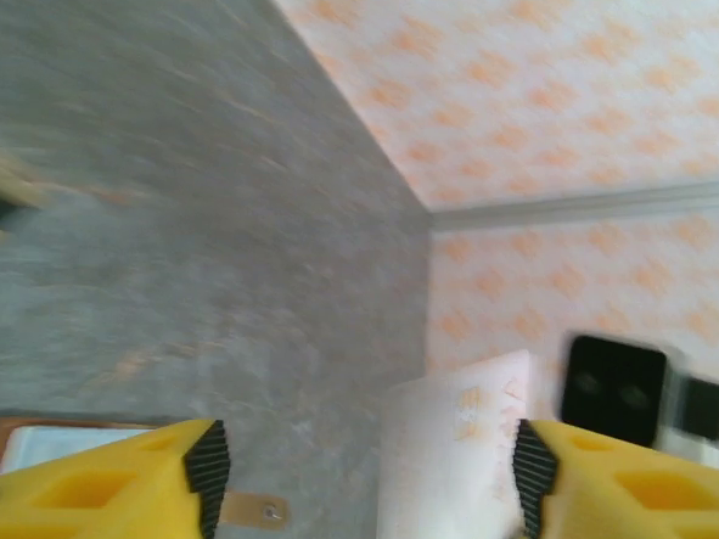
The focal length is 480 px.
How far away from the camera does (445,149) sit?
703mm

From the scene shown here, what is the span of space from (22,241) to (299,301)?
0.25 metres

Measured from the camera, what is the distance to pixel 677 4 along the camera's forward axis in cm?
44.1

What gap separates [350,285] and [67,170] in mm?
339

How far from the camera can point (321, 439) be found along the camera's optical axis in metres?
0.48

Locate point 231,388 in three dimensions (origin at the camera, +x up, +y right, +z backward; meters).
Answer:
(-0.090, -0.096, -0.363)

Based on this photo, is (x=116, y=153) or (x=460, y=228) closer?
(x=116, y=153)

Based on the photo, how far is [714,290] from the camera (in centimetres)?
68.9

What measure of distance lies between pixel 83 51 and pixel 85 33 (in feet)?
0.04

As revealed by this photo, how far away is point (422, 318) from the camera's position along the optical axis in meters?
0.79

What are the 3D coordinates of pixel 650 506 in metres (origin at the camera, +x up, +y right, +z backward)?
(-0.036, 0.044, -0.071)

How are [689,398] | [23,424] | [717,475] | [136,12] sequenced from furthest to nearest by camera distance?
[136,12] > [23,424] > [689,398] > [717,475]

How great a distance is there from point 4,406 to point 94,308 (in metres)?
0.06

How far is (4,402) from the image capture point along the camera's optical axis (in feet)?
0.73

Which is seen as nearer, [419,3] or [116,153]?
[116,153]

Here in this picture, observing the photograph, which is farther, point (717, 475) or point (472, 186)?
point (472, 186)

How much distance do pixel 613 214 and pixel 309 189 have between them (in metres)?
0.55

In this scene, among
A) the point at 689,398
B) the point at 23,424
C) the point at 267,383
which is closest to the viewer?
the point at 689,398

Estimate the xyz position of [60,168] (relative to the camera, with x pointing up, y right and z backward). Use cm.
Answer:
(5.3, -15.8, -25.2)

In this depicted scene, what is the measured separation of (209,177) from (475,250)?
0.61 m

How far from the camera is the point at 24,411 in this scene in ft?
0.76

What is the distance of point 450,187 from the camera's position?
81.3cm

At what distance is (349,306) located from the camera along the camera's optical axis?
0.55m
